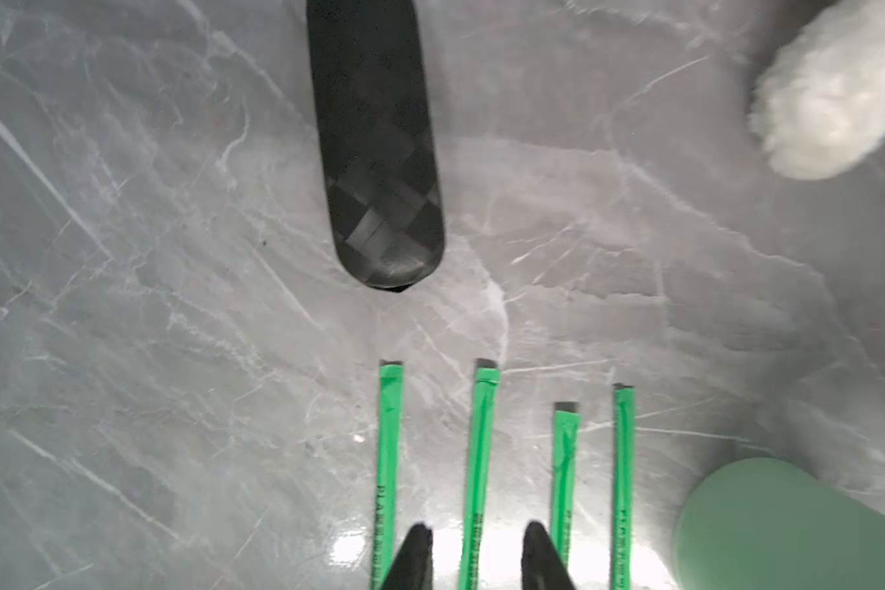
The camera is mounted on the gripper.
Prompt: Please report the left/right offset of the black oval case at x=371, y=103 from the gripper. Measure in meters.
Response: Left: 0.057 m.

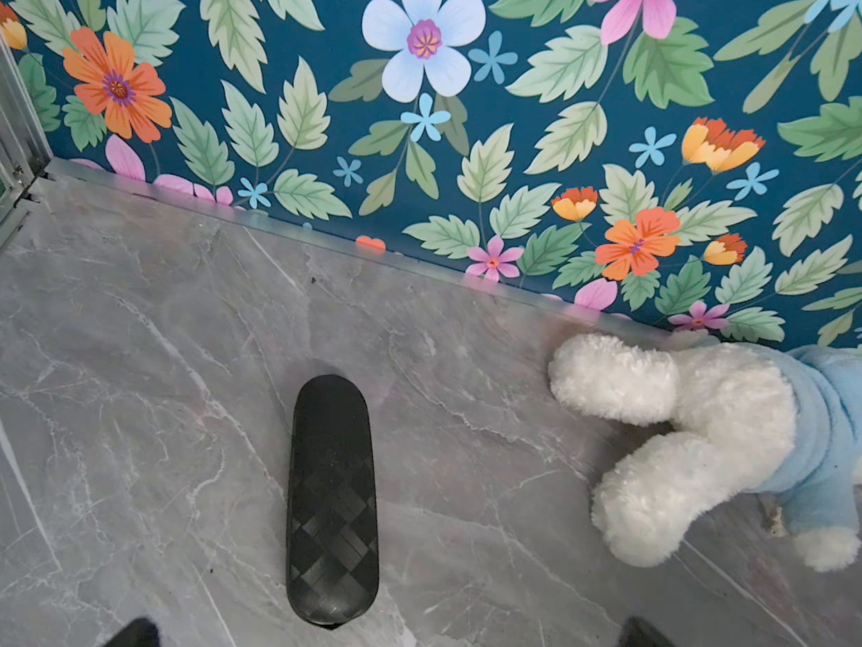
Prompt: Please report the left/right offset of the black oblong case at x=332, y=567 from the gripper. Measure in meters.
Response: Left: 0.040 m.

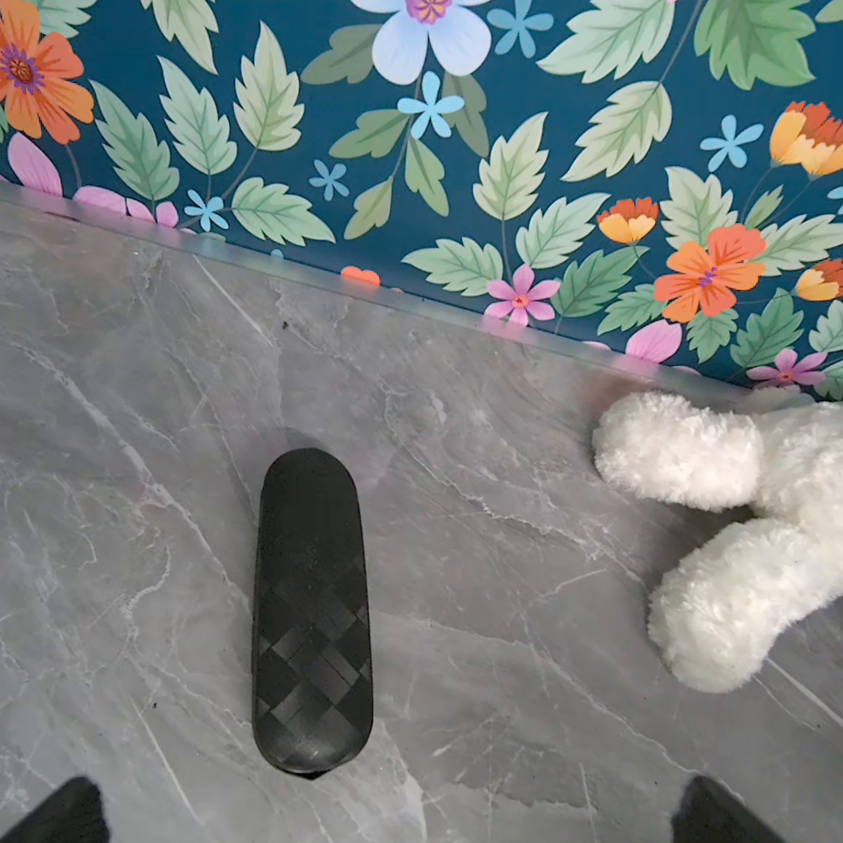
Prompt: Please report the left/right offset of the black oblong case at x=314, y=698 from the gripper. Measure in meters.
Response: Left: 0.042 m.

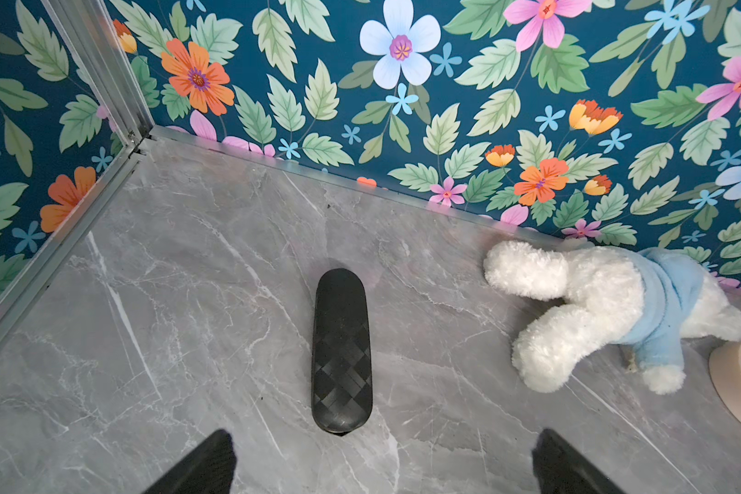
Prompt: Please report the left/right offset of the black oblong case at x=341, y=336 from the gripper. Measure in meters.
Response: Left: 0.050 m.

